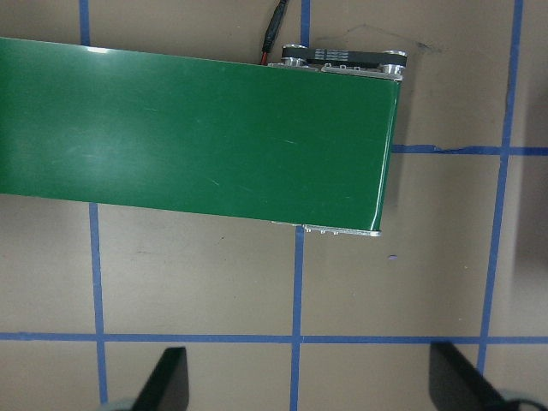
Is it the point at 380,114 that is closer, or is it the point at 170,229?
the point at 380,114

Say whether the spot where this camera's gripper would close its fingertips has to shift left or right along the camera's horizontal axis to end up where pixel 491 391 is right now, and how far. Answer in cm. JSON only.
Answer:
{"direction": "right", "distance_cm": 4.9}

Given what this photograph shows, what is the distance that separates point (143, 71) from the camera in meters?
0.381

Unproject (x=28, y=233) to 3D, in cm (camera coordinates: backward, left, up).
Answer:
(-47.2, 30.0, -3.6)

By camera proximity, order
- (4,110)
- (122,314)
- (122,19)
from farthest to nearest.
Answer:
1. (122,314)
2. (122,19)
3. (4,110)

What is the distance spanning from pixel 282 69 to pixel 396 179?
192mm

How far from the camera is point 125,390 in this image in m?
0.511

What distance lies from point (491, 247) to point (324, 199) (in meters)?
0.242

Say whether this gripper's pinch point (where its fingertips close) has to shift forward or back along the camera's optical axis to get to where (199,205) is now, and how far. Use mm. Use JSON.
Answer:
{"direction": "forward", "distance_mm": 242}

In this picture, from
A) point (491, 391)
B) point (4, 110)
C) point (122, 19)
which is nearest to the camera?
point (491, 391)

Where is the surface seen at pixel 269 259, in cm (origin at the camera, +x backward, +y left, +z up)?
(-48.5, 1.2, -6.9)

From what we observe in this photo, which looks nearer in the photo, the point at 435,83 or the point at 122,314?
the point at 435,83

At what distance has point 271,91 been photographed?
38.6 centimetres

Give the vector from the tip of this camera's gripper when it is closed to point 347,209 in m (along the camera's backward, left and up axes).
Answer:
(-0.245, -0.059, 0.053)

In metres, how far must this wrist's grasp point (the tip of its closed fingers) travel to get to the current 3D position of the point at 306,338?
0.363

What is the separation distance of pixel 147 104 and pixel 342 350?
0.375m

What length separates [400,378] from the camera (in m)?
0.516

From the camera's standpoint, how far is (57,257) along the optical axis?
0.478 metres

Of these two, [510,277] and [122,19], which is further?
[510,277]

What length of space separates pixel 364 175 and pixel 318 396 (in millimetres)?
306

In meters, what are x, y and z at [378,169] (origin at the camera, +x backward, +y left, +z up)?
(-0.400, -0.100, 0.033)

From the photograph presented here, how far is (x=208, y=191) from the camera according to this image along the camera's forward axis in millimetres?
400

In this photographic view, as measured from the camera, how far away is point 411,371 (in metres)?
0.515

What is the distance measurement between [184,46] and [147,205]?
18.5 centimetres

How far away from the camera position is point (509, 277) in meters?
0.496

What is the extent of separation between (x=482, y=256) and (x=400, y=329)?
0.450 feet

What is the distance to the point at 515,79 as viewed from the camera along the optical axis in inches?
17.94
